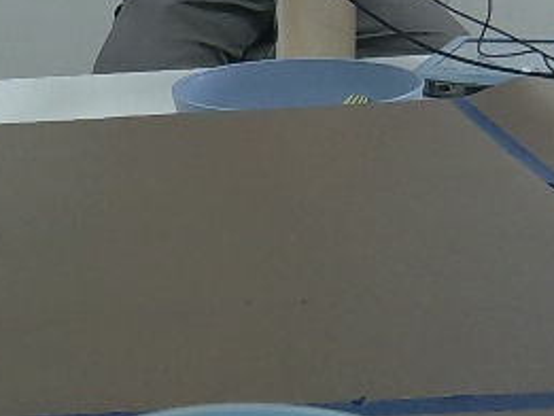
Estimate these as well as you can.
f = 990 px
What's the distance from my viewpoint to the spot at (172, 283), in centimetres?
41.2 centimetres

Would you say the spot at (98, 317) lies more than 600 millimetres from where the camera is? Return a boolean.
false

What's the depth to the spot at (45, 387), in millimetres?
330 millimetres

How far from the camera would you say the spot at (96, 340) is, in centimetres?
36.2 centimetres

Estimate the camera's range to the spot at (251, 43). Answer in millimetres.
1560 millimetres

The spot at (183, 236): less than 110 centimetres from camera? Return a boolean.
true

